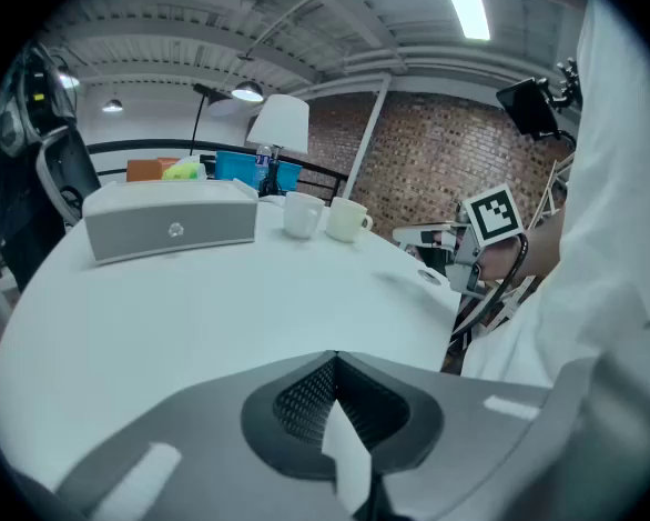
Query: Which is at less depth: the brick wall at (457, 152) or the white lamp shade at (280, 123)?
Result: the white lamp shade
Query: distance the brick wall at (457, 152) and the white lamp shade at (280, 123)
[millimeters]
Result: ~1936 millimeters
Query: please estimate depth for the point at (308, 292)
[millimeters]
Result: ~205 millimeters
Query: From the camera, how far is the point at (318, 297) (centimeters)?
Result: ~20.3 centimeters
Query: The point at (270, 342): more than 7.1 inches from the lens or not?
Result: no
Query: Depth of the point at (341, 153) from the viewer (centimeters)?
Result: ~240.6 centimeters
